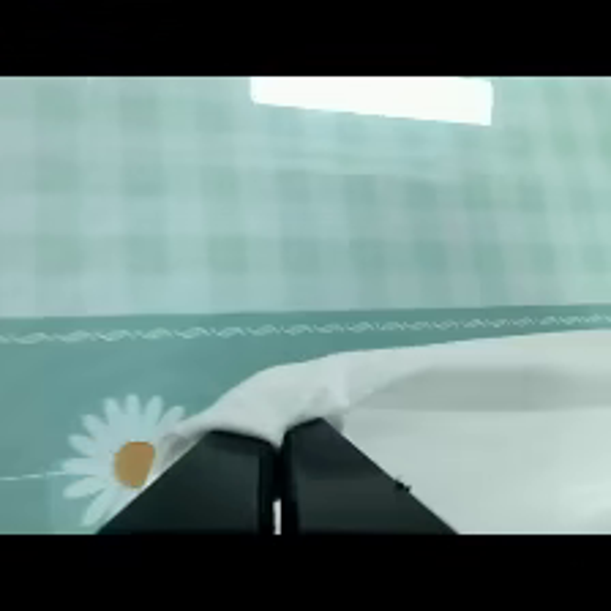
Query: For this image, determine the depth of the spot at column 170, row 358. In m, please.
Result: 0.577
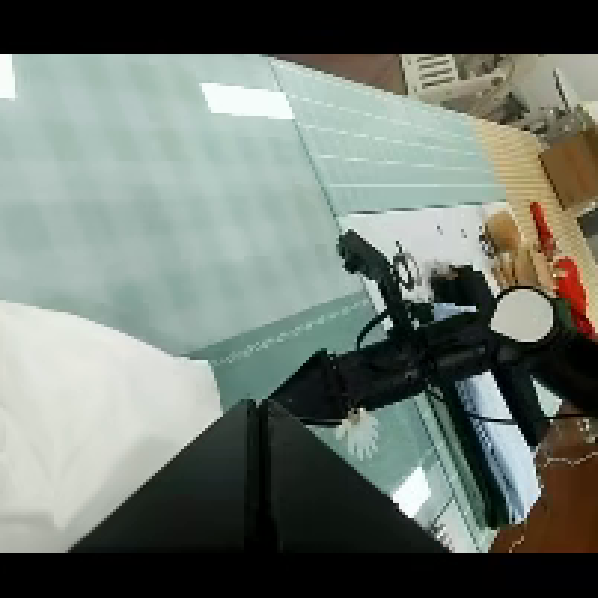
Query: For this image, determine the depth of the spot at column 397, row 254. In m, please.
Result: 1.187
